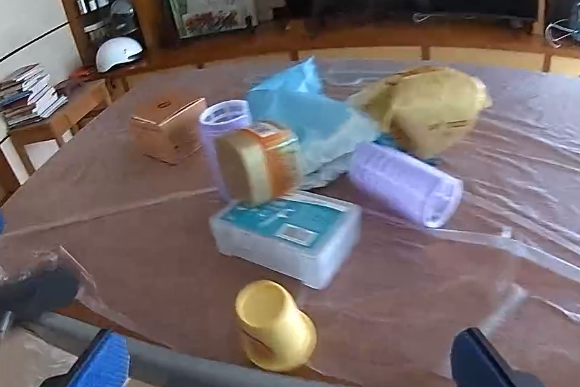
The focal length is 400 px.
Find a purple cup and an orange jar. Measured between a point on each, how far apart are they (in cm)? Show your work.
Purple cup: at (405, 184), depth: about 24.1 cm
Orange jar: at (257, 162), depth: about 23.1 cm
Offset across the image: about 9.2 cm
Depth offset = 24.1 - 23.1 = 1.0 cm
Total distance = sqrt(offset across the image^2 + depth offset^2) = sqrt(9.2^2 + 1.0^2) = 9.3 cm
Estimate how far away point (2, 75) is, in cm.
150.5
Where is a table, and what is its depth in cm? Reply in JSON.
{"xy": [537, 244], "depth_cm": 22.8}
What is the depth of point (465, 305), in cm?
20.6
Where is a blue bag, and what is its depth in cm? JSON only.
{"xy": [306, 116], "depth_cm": 29.4}
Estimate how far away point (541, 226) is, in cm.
23.8
